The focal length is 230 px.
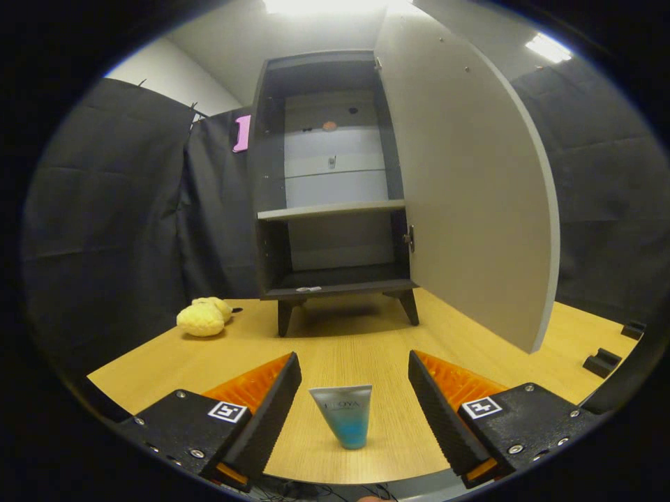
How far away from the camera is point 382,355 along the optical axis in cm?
38.2

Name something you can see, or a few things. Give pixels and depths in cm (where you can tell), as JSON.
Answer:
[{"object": "small dark cabinet", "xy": [329, 180], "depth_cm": 71.7}, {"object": "yellow plush toy", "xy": [204, 317], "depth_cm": 49.1}, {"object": "wooden table", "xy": [350, 348], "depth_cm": 42.9}, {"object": "little blue-and-white tube", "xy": [345, 415]}]

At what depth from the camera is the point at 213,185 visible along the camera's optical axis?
0.992 m

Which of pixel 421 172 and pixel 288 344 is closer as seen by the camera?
pixel 421 172

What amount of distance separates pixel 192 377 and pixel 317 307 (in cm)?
47.5

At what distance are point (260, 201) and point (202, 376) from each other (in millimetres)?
451

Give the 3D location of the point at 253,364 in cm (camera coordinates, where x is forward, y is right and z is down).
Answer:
(38.2, -16.8, 25.6)

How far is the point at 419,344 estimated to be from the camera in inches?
15.63

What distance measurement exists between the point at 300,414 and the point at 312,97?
1066mm

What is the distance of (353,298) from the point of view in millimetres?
776

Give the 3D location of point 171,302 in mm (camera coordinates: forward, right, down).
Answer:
(808, -743, 252)

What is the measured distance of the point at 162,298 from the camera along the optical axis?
774 mm

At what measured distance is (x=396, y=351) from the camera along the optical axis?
0.388m

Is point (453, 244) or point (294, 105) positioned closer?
point (453, 244)

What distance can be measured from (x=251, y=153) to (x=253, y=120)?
11.2 cm

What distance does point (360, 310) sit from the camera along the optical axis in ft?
2.140

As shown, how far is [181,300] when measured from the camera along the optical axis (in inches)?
33.93

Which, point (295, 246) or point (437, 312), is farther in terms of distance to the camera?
point (295, 246)
